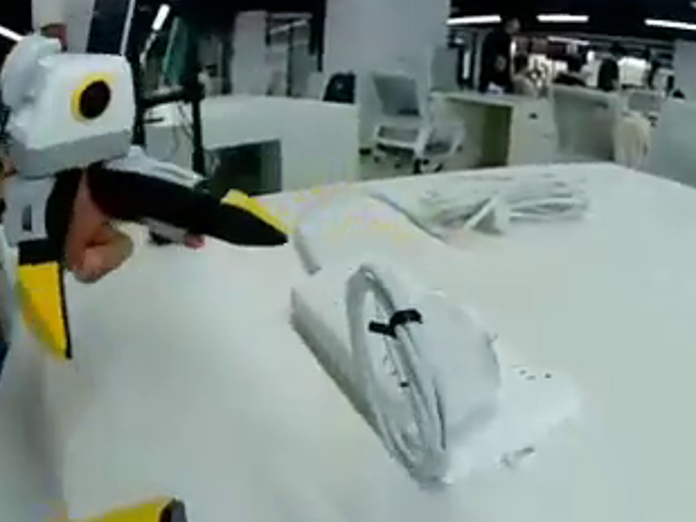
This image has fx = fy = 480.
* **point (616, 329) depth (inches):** 12.6
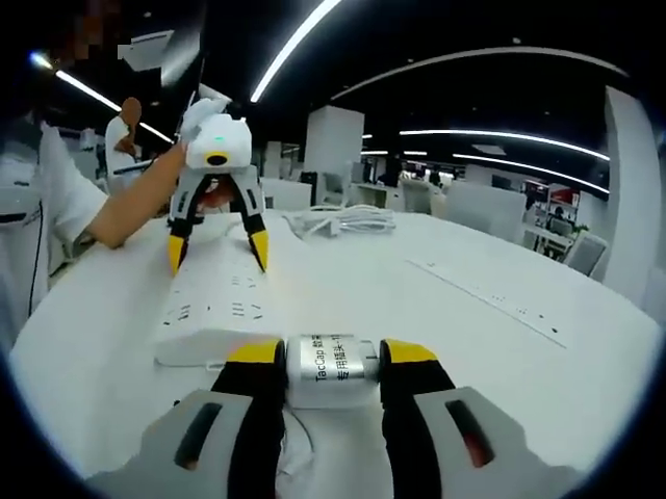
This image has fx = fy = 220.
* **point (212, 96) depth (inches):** 44.5
